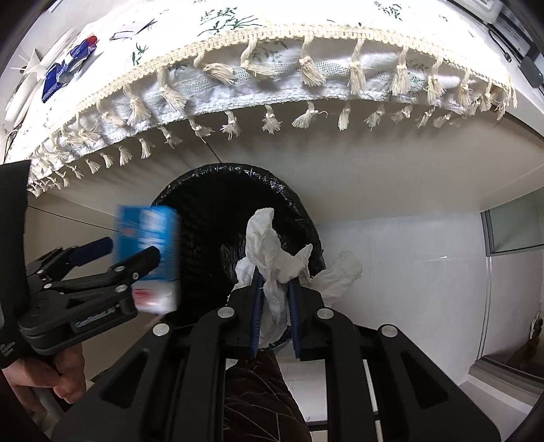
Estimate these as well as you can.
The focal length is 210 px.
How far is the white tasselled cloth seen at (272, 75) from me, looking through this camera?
About 10.6cm.
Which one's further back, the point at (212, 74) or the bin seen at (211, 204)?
The farther one is the bin seen at (211, 204).
